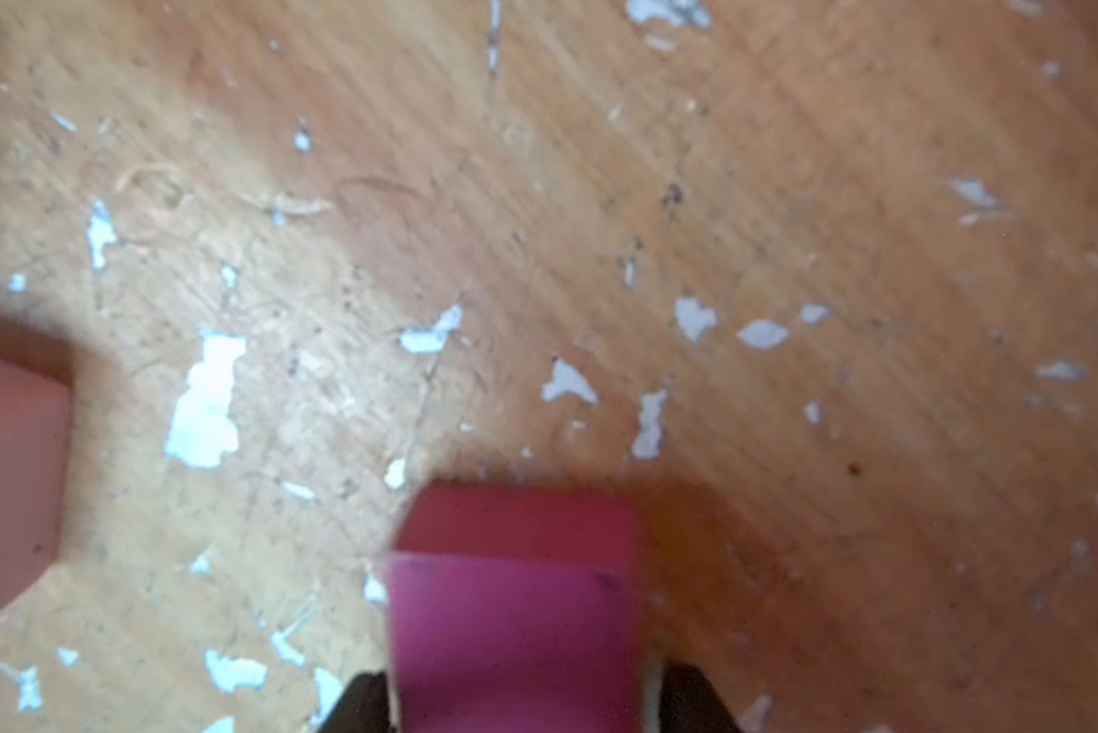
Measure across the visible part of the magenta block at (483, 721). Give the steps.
Actual span: about 2.7 cm
Endpoints: (401, 721), (637, 721)
Span in the image = 637 - 401 = 236 px
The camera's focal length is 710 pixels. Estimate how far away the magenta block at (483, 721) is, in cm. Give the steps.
Depth = focal length * actual span / span in the image = 710 * 2.7 / 236 = 8.1 cm
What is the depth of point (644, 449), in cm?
9.1
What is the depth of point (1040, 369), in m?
0.084
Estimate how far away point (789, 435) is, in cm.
8.9
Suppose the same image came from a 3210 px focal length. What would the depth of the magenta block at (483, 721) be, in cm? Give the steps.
Depth = focal length * actual span / span in the image = 3210 * 2.7 / 236 = 36.7 cm
